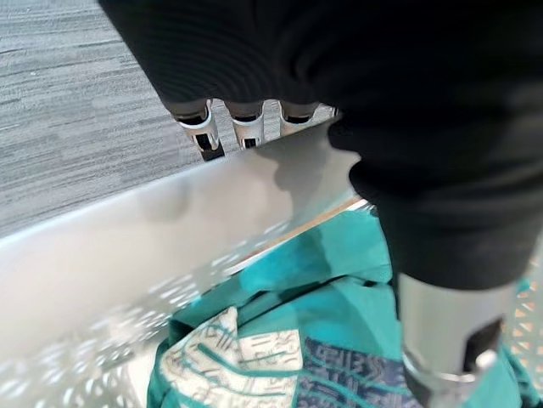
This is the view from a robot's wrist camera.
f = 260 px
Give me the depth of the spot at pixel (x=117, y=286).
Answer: 0.072 metres
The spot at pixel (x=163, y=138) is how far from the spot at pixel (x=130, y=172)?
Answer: 0.103 metres
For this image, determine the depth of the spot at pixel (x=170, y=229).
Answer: 0.071 metres
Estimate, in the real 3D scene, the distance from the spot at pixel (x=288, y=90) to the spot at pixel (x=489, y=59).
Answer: 0.049 metres
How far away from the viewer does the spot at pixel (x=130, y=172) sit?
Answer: 0.550 metres
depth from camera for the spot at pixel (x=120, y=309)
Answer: 0.080 metres
